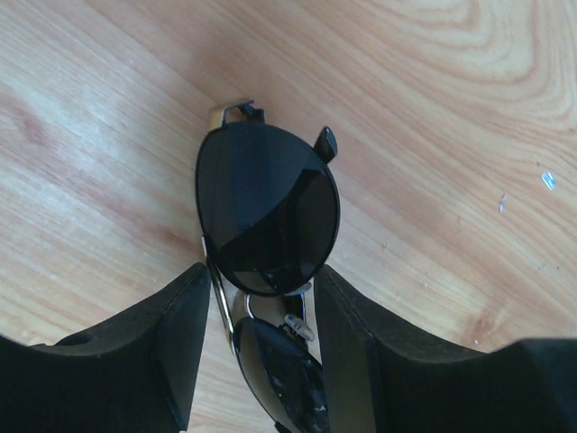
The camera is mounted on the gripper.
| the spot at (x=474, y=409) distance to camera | 4.3 centimeters. |
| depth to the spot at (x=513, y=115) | 15.5 centimeters. |
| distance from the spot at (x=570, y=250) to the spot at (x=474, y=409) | 18.3 centimeters. |
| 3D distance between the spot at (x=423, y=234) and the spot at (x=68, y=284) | 14.3 centimeters. |
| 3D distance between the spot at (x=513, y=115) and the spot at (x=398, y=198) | 5.4 centimeters. |
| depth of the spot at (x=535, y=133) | 16.1 centimeters. |
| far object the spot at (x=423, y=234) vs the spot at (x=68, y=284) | The spot at (x=423, y=234). |
